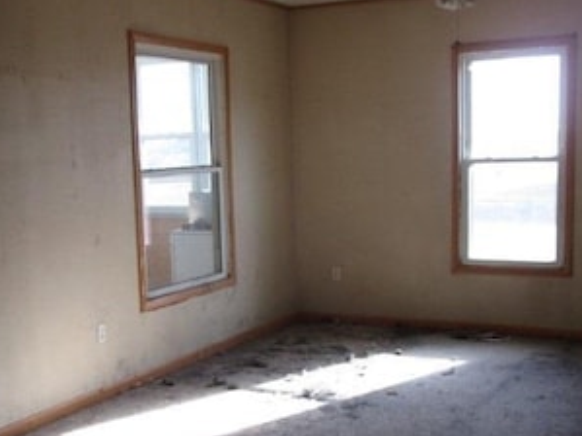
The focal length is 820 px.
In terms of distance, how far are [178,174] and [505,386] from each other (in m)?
2.50

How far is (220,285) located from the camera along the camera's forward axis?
19.5 feet

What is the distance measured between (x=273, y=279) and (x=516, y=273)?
1.89 metres

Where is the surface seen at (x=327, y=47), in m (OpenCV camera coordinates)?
(0.30, -1.38, 6.66)

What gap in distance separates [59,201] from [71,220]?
143mm

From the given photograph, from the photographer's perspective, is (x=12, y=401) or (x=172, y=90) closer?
(x=12, y=401)

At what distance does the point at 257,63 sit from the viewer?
6336 mm

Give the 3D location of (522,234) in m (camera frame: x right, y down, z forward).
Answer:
(1.74, 0.13, 6.24)

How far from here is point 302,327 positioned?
6.65 metres

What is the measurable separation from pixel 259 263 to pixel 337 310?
882 mm

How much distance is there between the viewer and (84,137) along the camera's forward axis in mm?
4644

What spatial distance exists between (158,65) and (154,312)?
1648 mm

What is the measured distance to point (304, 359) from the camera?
5.67 metres

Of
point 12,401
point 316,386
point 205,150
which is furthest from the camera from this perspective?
point 205,150

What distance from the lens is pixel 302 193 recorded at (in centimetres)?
690

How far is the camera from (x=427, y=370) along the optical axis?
17.5 feet

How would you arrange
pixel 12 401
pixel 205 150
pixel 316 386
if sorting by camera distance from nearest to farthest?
pixel 12 401
pixel 316 386
pixel 205 150

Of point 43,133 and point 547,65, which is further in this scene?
point 547,65

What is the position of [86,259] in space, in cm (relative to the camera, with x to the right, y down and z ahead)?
(-118, 24, 467)

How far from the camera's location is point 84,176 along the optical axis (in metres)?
4.65

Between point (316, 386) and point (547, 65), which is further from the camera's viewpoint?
point (547, 65)

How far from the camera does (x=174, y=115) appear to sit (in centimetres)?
569

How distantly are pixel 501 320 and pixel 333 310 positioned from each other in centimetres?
138
